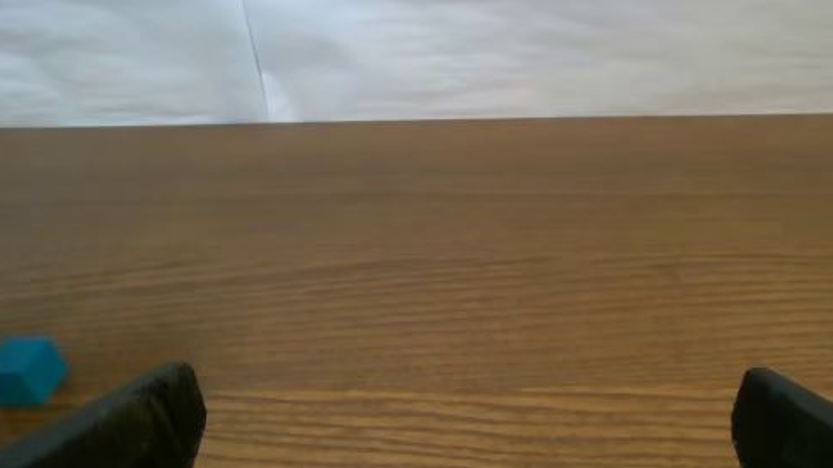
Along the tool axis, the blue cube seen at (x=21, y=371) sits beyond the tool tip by 15 centimeters.
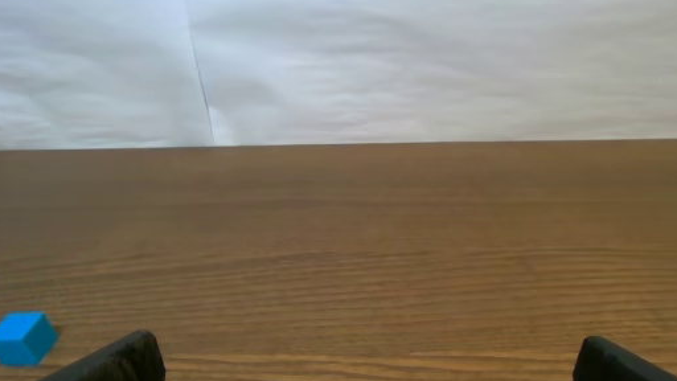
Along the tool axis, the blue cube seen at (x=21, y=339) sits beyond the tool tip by 15 centimeters.
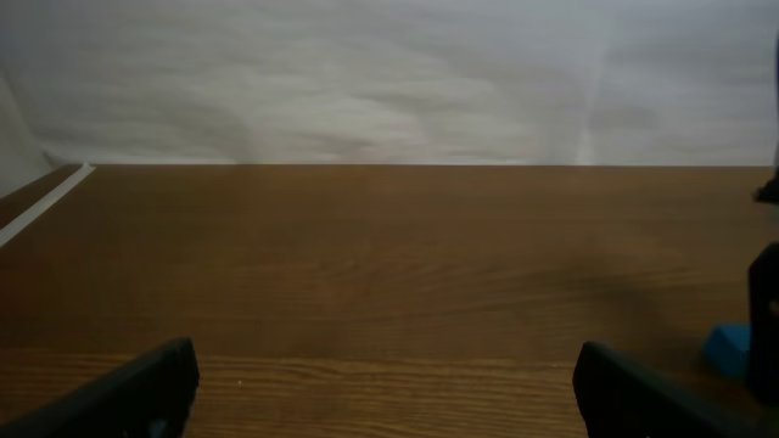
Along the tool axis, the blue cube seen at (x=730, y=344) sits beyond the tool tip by 16 centimeters.
